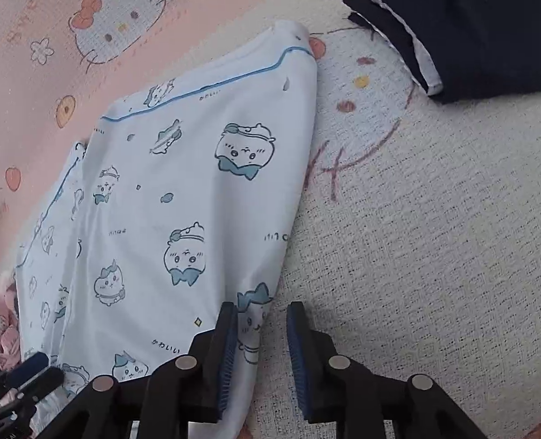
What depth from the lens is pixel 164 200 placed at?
17.2 cm

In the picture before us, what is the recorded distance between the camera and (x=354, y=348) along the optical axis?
0.339 ft

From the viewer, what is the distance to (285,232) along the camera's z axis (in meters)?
0.131

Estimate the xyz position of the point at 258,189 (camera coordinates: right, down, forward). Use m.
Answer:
(-0.006, -0.016, 0.144)

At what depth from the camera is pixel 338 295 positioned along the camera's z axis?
115 mm

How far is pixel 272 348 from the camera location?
4.61 inches

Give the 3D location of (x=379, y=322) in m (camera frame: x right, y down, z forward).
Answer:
(0.046, 0.042, 0.104)

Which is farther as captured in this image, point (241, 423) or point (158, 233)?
point (158, 233)

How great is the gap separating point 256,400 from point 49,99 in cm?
60.5

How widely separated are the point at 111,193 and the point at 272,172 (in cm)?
15.1

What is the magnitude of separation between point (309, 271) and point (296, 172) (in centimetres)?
5.0

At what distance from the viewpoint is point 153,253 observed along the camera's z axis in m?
0.160

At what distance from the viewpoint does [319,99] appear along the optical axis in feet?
0.515

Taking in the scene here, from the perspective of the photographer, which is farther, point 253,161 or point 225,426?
point 253,161

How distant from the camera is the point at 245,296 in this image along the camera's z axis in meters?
0.124

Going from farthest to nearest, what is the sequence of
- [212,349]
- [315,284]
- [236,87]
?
[236,87]
[315,284]
[212,349]

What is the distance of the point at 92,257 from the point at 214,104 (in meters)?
0.156
